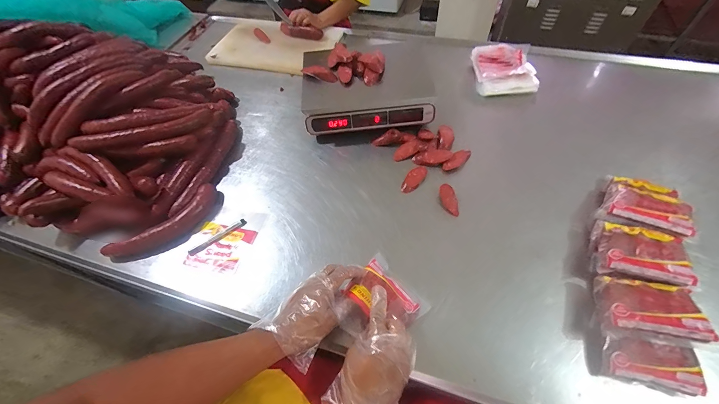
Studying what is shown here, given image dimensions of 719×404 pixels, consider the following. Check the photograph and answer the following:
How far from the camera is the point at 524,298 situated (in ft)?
1.876

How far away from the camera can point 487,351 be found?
535 mm

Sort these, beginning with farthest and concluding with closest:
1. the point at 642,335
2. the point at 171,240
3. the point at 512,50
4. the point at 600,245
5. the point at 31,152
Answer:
the point at 512,50
the point at 31,152
the point at 171,240
the point at 600,245
the point at 642,335

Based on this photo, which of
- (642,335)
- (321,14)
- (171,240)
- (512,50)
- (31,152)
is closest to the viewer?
(642,335)

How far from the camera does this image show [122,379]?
1.133 feet

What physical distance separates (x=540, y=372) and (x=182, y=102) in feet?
3.237

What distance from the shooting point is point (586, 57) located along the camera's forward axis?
0.971m

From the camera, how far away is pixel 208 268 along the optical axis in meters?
0.653

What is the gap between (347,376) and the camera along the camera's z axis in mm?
451

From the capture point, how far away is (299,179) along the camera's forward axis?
78.8 centimetres

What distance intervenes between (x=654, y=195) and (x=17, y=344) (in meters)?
2.363

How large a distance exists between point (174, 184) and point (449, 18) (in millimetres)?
1751

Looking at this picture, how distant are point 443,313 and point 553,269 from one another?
23.8 cm

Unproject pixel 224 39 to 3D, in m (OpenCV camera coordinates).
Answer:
(-0.504, -0.605, 1.130)

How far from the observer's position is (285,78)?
3.380 feet

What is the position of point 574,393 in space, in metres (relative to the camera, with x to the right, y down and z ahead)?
(0.352, 0.314, 0.496)

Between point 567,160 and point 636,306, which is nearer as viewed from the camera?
point 636,306

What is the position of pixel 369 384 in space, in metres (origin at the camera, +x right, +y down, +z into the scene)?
(0.015, 0.266, 0.443)

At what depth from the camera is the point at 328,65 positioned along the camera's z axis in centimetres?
84.6

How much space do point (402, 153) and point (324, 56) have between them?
1.212 feet

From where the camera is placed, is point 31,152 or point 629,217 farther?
point 31,152

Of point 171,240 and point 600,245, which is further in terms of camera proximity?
point 171,240

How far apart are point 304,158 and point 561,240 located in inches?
25.27
